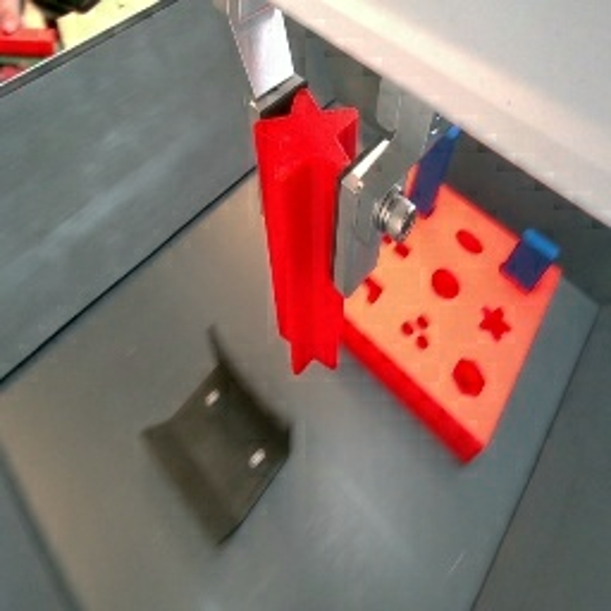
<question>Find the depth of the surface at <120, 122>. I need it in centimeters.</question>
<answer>49.9 centimeters.</answer>
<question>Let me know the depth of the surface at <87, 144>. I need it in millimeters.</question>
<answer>479 millimeters.</answer>
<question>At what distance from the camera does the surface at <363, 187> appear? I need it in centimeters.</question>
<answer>10.8 centimeters.</answer>
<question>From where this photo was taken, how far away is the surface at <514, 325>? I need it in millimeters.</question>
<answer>442 millimeters.</answer>
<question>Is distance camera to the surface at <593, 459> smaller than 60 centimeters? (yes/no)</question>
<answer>Yes.</answer>
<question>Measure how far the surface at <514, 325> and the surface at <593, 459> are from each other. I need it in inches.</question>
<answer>5.0 inches.</answer>
